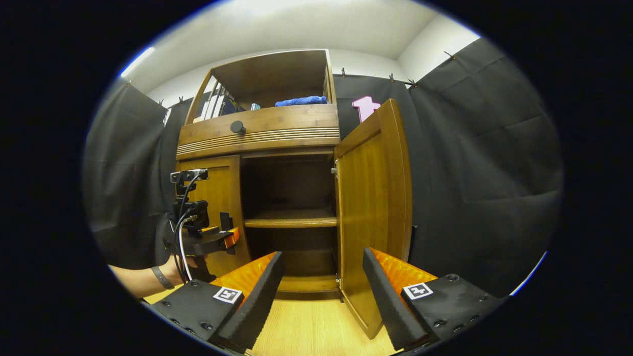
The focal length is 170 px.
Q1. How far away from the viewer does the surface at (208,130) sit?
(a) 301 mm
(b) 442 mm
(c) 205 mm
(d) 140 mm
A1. b

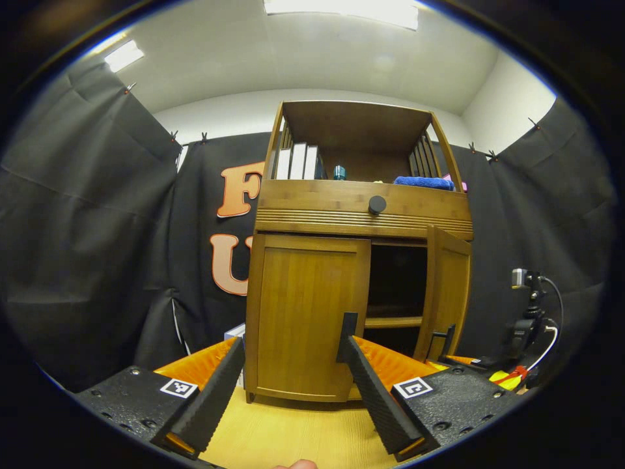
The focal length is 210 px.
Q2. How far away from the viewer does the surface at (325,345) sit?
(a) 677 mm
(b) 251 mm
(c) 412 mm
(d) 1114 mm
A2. c

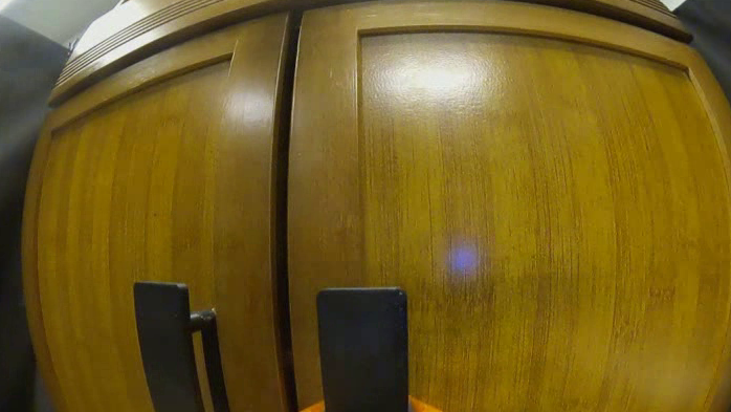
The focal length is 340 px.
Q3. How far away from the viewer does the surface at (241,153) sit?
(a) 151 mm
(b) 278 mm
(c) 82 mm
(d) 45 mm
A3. a

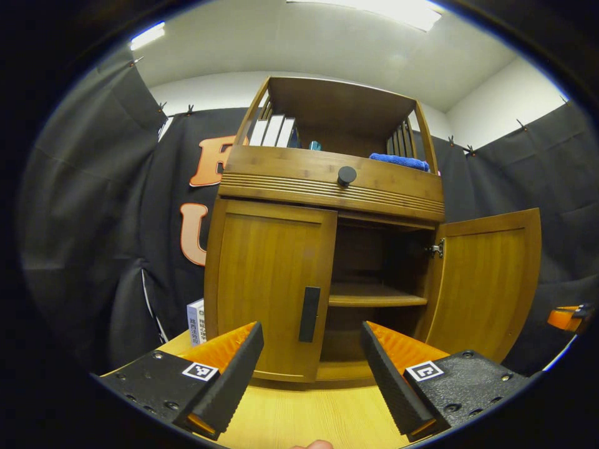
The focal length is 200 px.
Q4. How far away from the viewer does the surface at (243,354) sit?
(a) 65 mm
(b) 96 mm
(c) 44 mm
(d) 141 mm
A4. b

